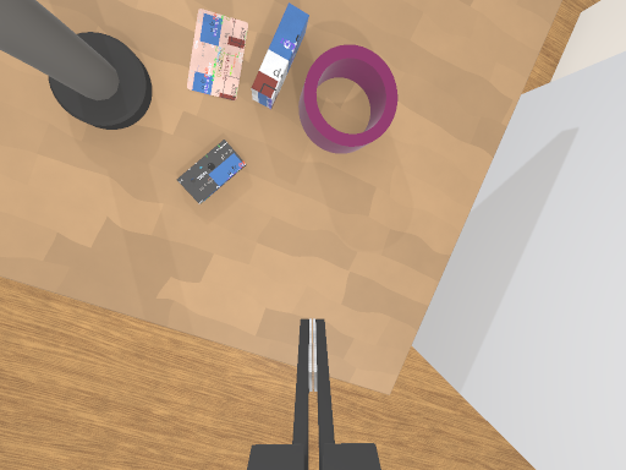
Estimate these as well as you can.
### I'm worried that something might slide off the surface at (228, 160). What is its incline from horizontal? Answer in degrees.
Approx. 0°

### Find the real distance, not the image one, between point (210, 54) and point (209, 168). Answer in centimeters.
Approx. 12.4 cm

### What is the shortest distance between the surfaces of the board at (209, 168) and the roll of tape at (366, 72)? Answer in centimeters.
Approx. 8.0 cm

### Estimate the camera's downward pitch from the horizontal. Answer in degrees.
Approx. 79°

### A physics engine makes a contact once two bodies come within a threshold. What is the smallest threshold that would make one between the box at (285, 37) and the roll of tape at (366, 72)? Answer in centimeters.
Approx. 2.3 cm

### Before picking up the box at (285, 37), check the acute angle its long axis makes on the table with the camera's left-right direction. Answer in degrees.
Approx. 65°

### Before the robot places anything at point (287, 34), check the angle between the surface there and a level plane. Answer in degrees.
Approx. 0°

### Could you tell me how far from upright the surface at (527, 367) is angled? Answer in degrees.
Approx. 0°

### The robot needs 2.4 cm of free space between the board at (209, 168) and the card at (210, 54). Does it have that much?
Yes

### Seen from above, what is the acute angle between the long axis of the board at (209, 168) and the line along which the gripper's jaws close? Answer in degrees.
Approx. 40°

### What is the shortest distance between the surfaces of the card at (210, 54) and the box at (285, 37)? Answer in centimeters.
Approx. 1.8 cm

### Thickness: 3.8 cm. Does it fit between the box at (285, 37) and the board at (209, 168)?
Yes

